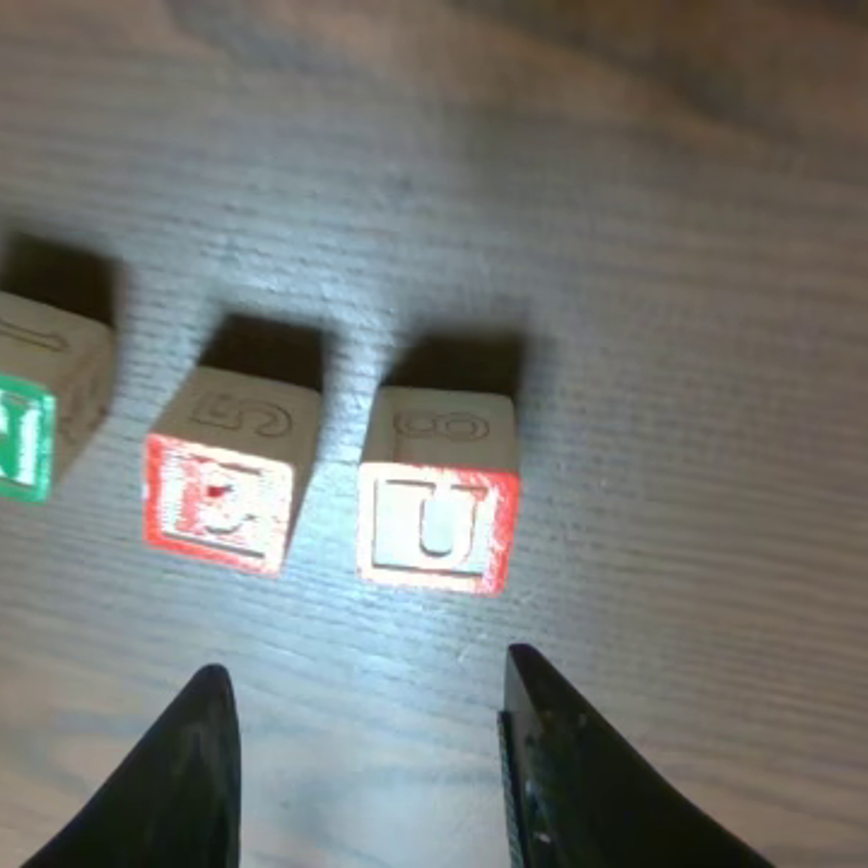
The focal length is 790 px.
> Moving a pointer leftward across the image, is the red-faced cube at (442,447) reached after the green-faced cube at (8,386)?
No.
> Does nudging the green-faced cube at (8,386) on its right side, as the camera sees it, move it farther or closer, relative to the red-faced cube at (442,447)?
Farther.
